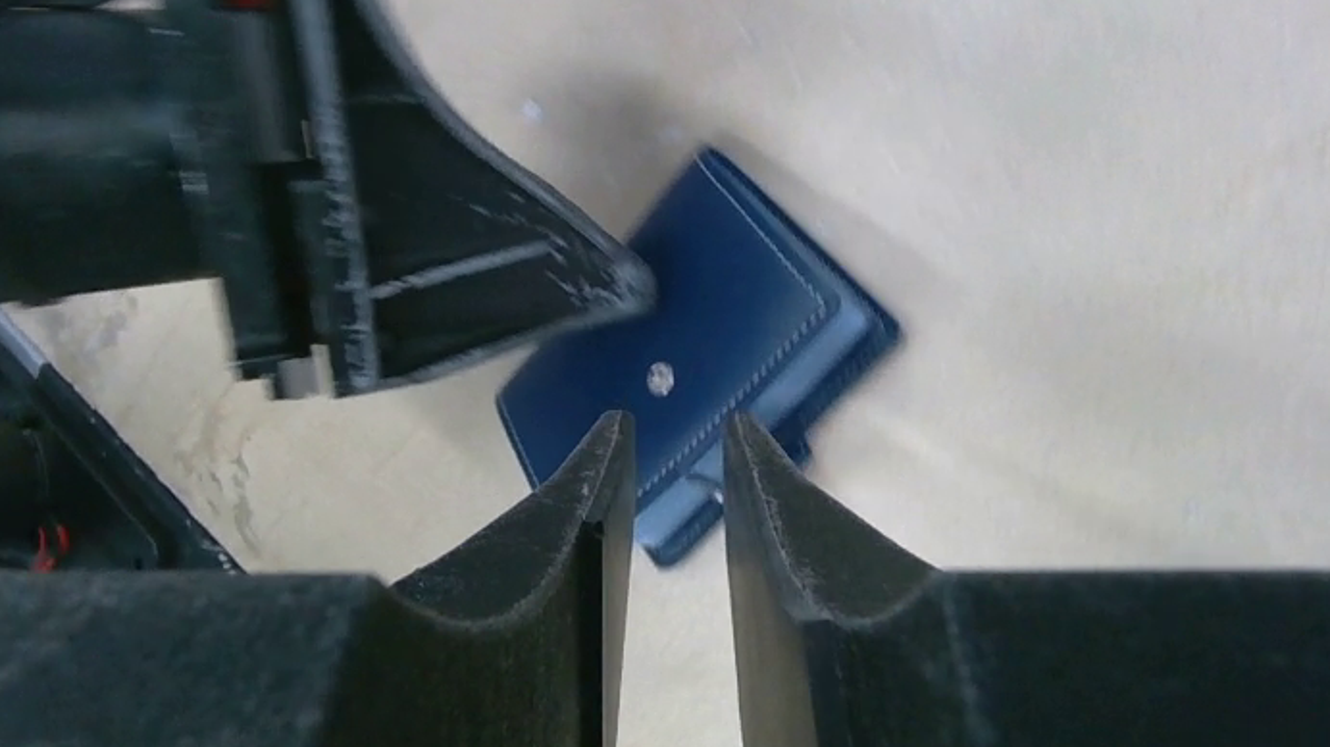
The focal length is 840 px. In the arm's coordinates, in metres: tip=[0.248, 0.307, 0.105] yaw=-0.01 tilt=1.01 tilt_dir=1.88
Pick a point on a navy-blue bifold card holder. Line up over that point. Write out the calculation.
Navy-blue bifold card holder: pixel (768, 332)
Where the gripper would land: (822, 406)
Error right in the picture ≈ -0.010 m
Error up in the picture ≈ 0.020 m
Picture right, in the arm's axes = (cos(yaw), sin(yaw)) = (cos(-0.01), sin(-0.01)) = (1.000, -0.010)
Picture up, in the arm's axes = (-sin(yaw), cos(yaw)) = (0.010, 1.000)
Move = error right * picture right + error up * picture up = -0.010 * (1.000, -0.010) + 0.020 * (0.010, 1.000) = (-0.010, 0.020) m
Goal = tip + move = (0.248, 0.307) + (-0.010, 0.020) = (0.238, 0.327) m
Distance to move = sqrt((-0.010)^2 + 0.020^2) = 0.022 m
Lined up already (within 0.02 m)? 0.022 >= 0.02, so no
